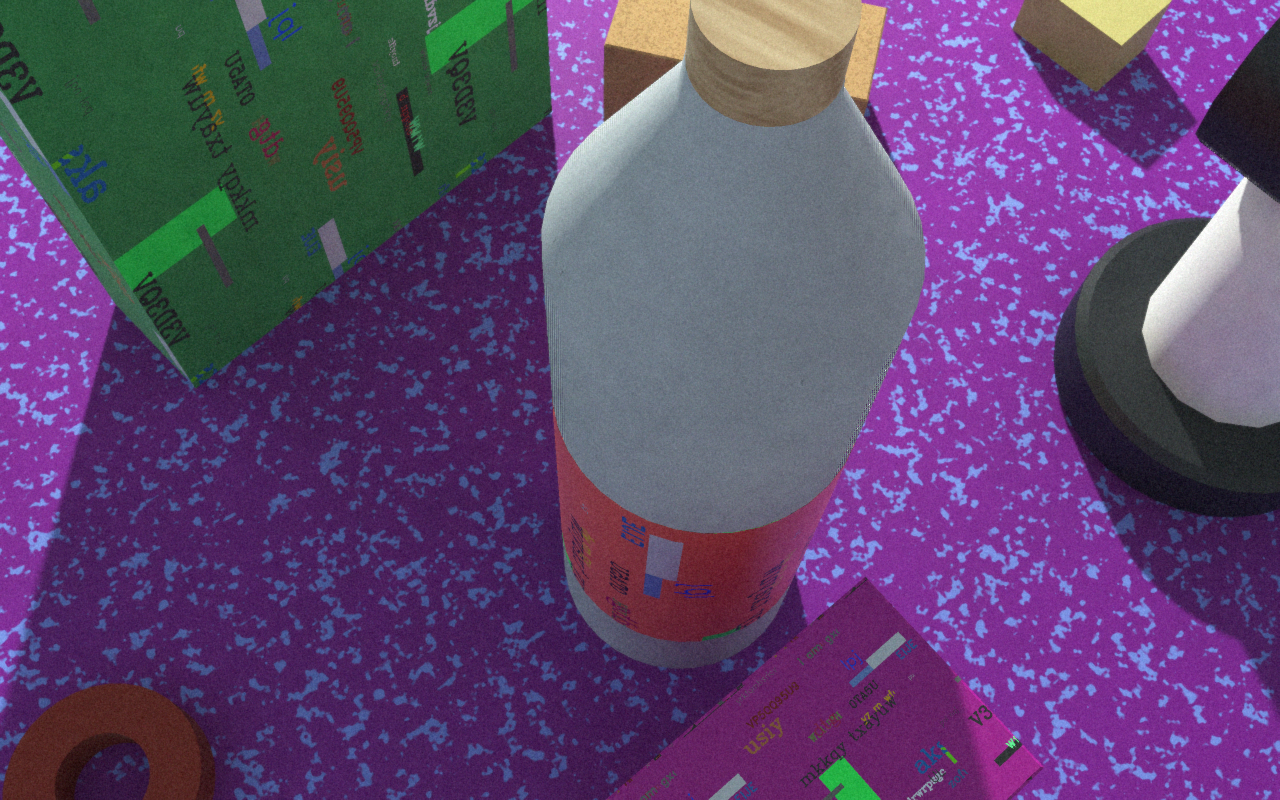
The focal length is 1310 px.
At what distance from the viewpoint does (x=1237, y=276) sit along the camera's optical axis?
446 millimetres

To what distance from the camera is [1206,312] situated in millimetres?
469

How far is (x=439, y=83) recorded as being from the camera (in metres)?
0.52

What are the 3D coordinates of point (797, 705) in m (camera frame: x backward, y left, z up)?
(-0.323, -0.039, -0.075)

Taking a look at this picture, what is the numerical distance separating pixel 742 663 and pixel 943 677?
0.17 meters

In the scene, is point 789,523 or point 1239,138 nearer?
point 789,523

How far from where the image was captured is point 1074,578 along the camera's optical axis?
51.2 centimetres

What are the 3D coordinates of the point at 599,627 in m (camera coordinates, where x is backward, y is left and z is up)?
(-0.484, 0.015, -0.084)

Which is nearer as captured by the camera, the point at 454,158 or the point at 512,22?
the point at 512,22

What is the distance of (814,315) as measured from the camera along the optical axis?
270mm

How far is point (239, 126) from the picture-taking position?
444 mm

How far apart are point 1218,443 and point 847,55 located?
33.5cm

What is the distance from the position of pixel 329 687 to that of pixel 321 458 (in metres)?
0.09

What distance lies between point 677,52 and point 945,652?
0.869 feet

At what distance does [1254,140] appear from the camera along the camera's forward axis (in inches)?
15.26

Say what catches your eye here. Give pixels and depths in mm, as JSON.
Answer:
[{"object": "bottle", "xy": [720, 325], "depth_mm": 269}]

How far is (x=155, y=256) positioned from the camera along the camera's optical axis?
45.8 centimetres
